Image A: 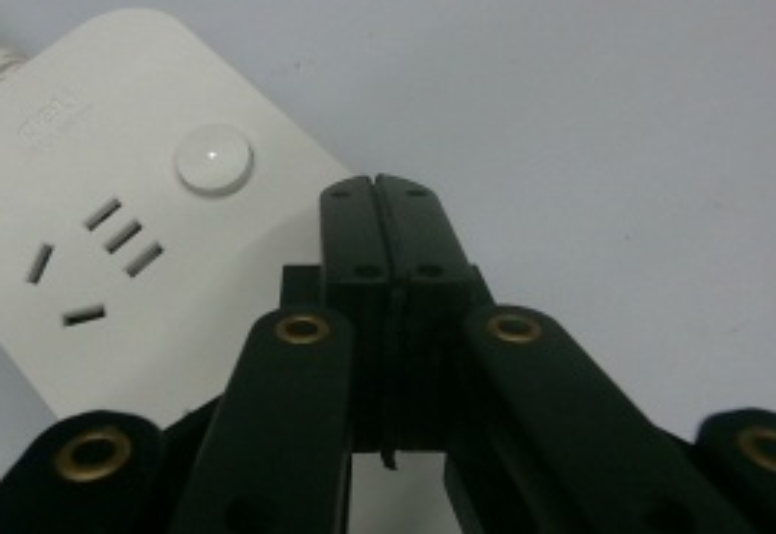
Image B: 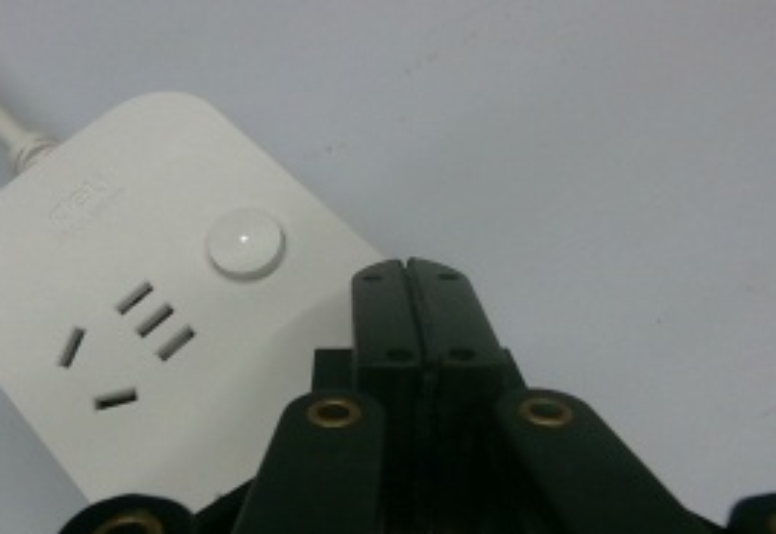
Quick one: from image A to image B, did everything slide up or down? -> down
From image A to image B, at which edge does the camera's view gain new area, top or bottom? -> top
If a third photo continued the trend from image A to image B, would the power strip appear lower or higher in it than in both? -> lower
